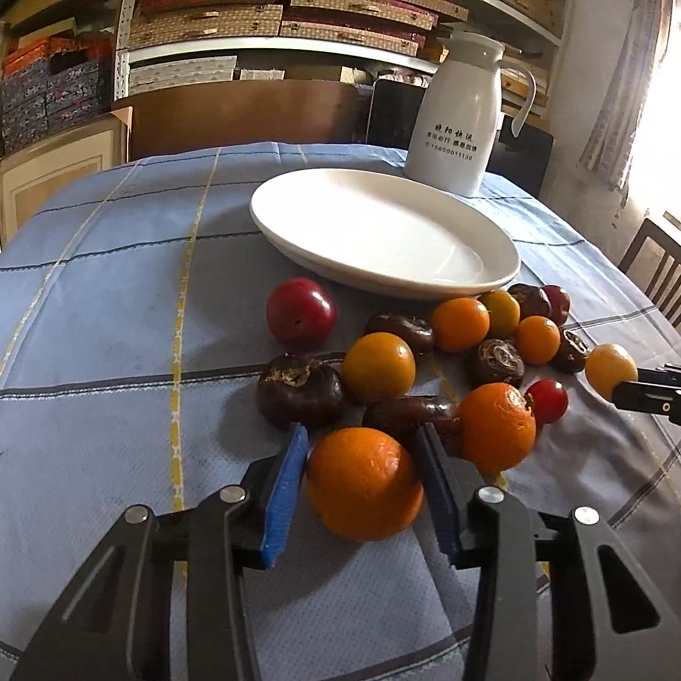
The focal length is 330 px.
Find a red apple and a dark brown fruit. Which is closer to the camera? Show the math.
Red apple: pixel (301, 310), depth ≈ 17.7 cm
Dark brown fruit: pixel (298, 389), depth ≈ 15.5 cm
Depths: 15.5 < 17.7
Closer: dark brown fruit
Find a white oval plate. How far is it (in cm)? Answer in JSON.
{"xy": [366, 230], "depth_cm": 31.0}
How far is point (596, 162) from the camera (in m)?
1.011
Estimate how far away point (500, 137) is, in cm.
144.3
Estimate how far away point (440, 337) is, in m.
0.203
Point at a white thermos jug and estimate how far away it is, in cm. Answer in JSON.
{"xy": [452, 141], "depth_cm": 42.7}
